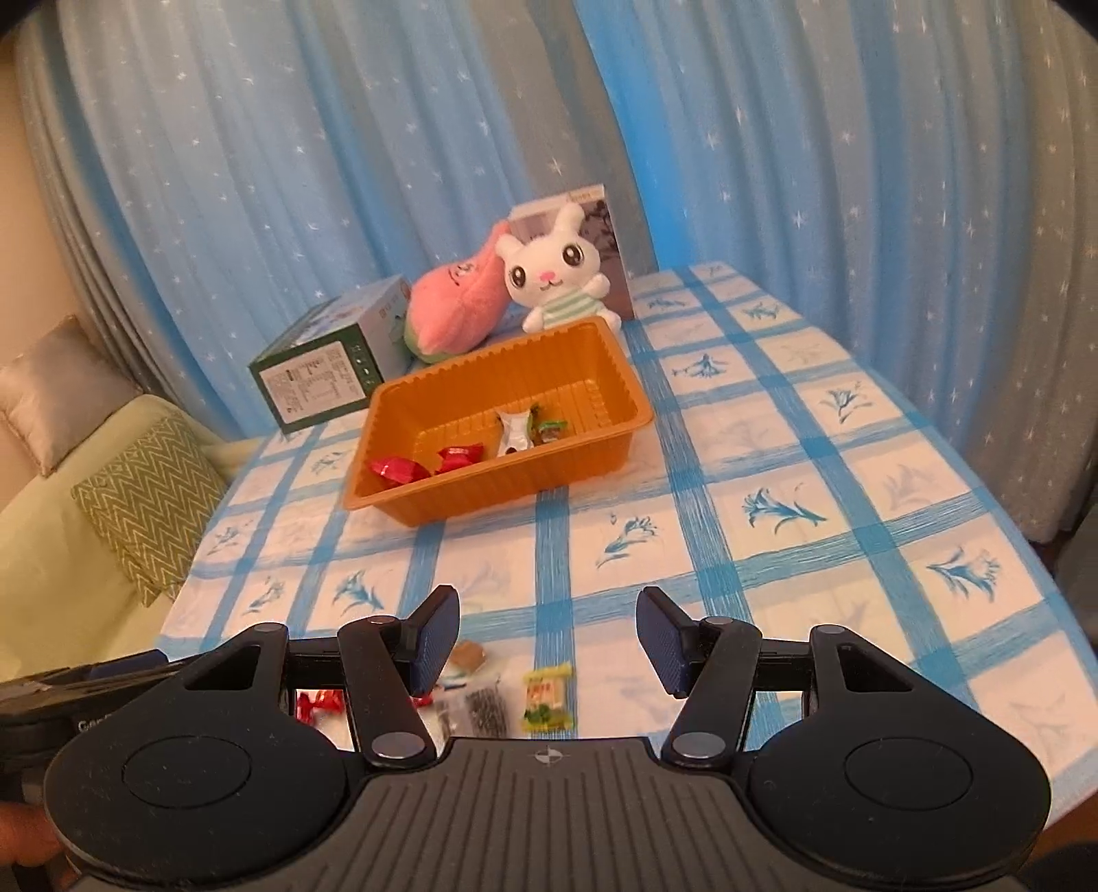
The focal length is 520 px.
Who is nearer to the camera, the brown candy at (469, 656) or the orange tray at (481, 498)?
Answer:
The brown candy is closer to the camera.
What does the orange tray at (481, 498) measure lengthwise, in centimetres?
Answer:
Probably 27.5 centimetres.
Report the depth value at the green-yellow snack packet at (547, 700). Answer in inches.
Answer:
Maybe 11.2 inches.
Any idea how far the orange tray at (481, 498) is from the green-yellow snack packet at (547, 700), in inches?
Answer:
~8.1 inches
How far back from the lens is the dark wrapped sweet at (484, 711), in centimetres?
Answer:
Depth: 28.1 centimetres.
